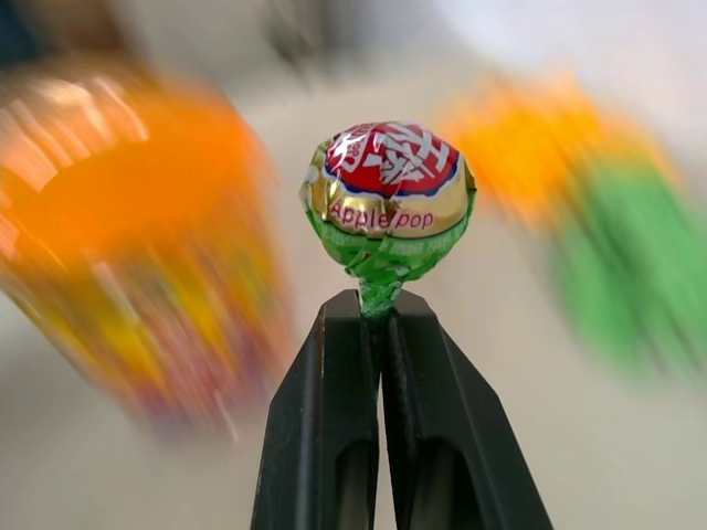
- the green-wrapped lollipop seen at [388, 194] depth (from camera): 2.7 inches
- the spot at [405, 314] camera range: 3.1 inches
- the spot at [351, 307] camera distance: 3.2 inches
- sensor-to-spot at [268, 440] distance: 2.4 inches
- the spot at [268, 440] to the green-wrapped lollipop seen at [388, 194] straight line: 1.6 inches
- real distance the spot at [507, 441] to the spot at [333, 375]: 1.0 inches
